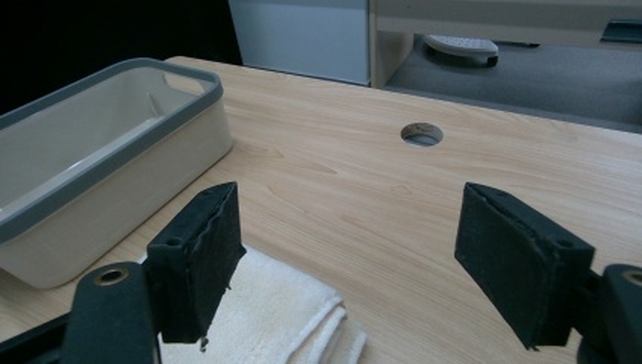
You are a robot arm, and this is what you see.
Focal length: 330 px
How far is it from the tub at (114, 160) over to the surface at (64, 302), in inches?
Approx. 5.1 inches.
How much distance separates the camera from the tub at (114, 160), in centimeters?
Approx. 28.2 centimeters.
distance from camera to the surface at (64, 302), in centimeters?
Approx. 27.9 centimeters.
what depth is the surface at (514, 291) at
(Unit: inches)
Approx. 2.9 inches.
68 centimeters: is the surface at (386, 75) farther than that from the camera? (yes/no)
Yes.
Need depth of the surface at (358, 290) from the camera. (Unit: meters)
Approx. 0.259 meters.
